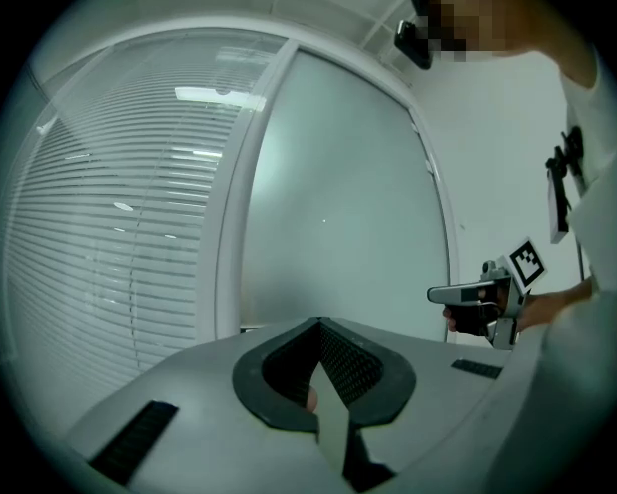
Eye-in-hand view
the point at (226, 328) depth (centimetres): 22.1
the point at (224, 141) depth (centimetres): 25.2
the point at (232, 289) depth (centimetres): 23.4
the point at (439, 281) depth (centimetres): 47.2
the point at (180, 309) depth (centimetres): 20.0
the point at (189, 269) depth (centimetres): 21.3
